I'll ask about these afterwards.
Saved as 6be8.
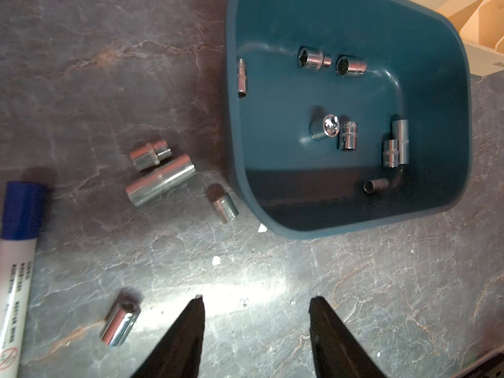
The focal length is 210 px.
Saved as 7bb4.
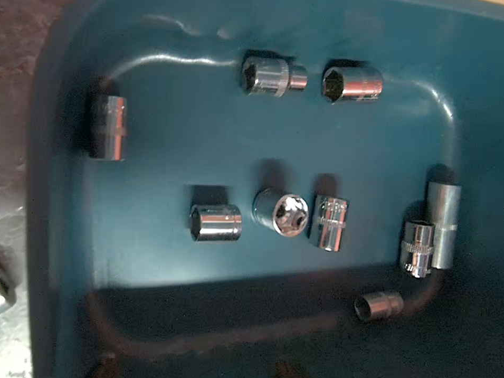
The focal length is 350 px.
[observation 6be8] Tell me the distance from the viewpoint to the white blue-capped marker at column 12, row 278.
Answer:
12.4 cm
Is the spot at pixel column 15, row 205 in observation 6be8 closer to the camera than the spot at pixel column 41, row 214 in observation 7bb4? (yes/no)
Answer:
no
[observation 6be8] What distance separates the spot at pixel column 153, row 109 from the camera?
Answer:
16.2 cm
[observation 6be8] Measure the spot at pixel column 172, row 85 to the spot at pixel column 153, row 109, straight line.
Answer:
2.4 cm
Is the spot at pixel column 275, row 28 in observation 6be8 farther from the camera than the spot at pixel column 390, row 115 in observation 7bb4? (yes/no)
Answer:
no
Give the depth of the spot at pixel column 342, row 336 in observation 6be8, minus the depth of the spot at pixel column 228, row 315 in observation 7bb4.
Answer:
-12.3 cm
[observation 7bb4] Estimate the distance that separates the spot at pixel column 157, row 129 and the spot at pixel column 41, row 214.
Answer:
8.1 cm
